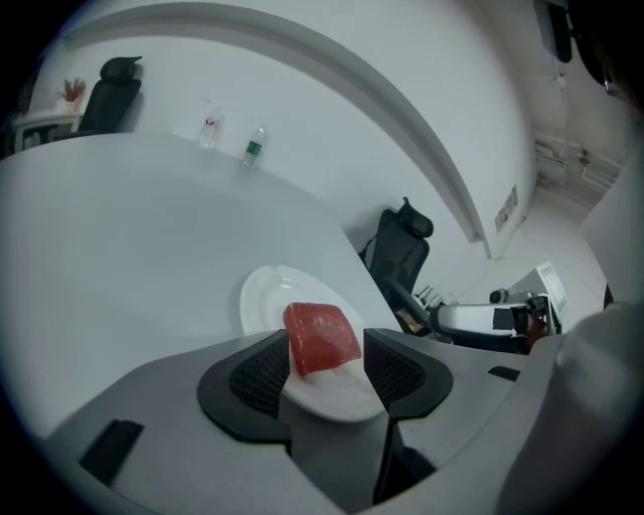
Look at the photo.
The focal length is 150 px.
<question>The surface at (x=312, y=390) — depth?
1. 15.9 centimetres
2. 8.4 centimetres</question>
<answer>2.</answer>
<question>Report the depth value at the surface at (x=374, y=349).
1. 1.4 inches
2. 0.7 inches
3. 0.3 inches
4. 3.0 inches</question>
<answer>4.</answer>
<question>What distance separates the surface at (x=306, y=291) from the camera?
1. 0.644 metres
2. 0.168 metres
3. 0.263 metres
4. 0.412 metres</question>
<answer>2.</answer>
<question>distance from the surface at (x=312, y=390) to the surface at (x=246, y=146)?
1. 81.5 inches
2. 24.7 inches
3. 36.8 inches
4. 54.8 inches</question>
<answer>3.</answer>
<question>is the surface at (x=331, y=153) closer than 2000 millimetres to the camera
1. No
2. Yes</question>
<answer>2.</answer>
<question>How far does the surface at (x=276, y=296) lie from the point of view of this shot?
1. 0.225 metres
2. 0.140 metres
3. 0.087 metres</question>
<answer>2.</answer>
